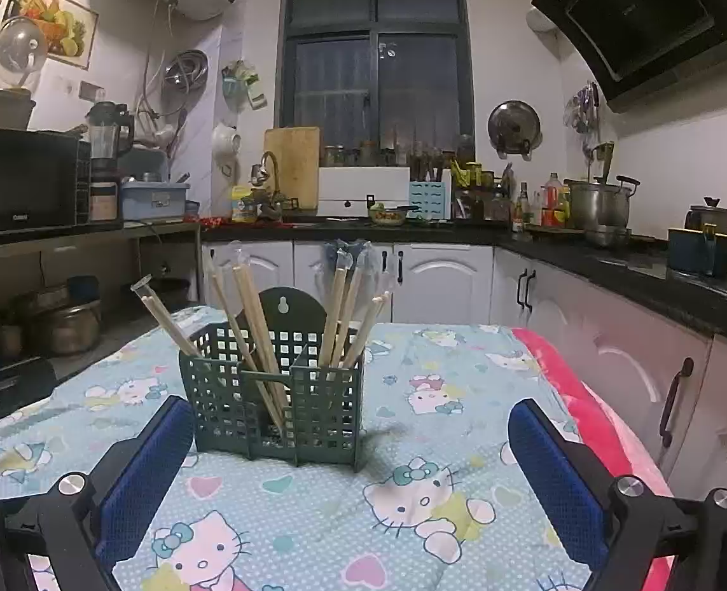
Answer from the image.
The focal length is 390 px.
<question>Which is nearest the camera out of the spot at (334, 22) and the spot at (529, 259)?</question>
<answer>The spot at (529, 259)</answer>
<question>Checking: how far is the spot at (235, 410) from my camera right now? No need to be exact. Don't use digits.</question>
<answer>Three hundred fifty-three millimetres</answer>
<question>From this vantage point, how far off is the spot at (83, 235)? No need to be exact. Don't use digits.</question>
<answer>Eight hundred ninety-six millimetres</answer>
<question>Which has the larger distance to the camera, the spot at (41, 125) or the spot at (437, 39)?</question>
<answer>The spot at (437, 39)</answer>
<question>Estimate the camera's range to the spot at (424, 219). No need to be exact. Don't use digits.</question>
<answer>One thousand nine hundred twenty-nine millimetres</answer>
